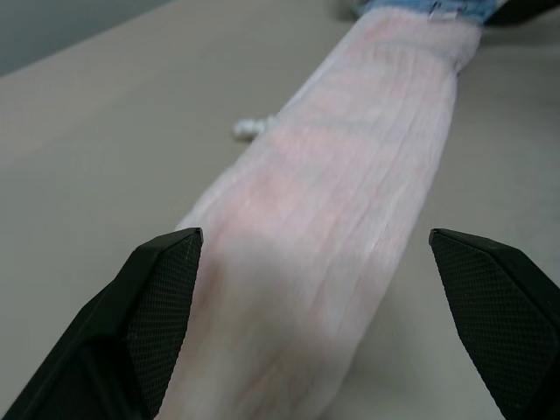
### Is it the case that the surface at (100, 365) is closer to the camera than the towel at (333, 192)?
yes

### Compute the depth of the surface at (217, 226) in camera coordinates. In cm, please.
18.0 centimetres

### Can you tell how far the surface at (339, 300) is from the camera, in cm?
14.9 centimetres

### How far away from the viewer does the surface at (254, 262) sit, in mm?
162 millimetres

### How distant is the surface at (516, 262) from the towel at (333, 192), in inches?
4.7 inches

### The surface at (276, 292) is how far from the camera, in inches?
6.0 inches

